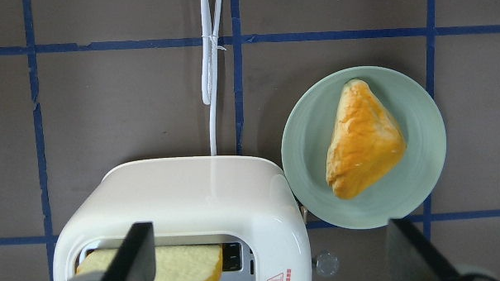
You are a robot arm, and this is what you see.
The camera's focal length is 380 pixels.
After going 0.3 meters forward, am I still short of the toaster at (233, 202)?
nope
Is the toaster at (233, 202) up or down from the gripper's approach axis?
down
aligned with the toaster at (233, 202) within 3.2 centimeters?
nope
